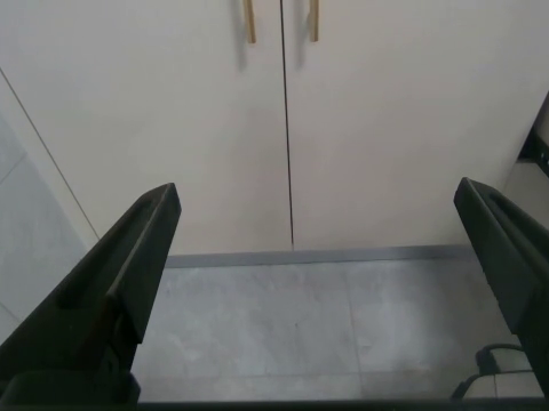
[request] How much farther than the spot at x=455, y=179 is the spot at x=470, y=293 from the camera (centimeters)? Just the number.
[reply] 17.0
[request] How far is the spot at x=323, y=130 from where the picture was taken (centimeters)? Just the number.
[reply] 61.5
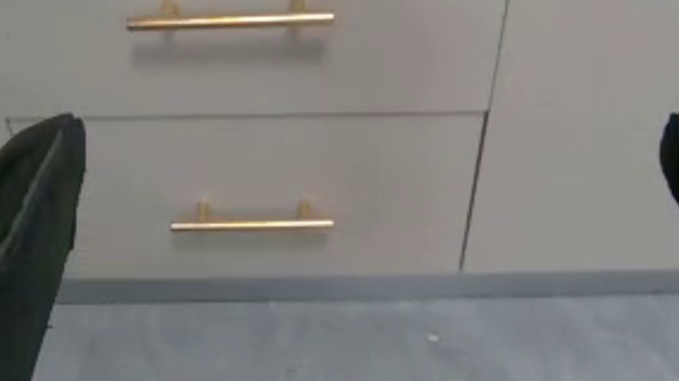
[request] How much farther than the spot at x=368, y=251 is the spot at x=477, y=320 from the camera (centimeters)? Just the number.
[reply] 12.5
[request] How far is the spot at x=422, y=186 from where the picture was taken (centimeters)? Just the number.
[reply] 72.7
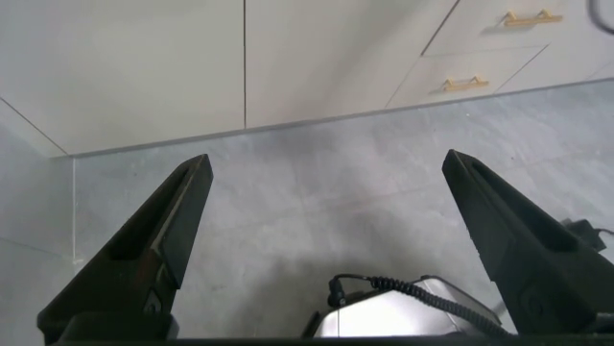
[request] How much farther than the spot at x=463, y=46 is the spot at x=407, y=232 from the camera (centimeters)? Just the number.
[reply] 16.6
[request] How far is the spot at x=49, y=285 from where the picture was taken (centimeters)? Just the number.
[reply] 64.0
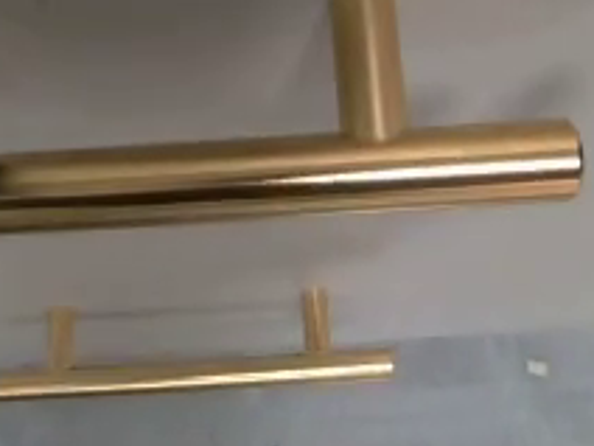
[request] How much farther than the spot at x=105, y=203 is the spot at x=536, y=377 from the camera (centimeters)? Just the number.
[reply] 44.1
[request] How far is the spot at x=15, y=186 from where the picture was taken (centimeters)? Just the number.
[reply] 14.1
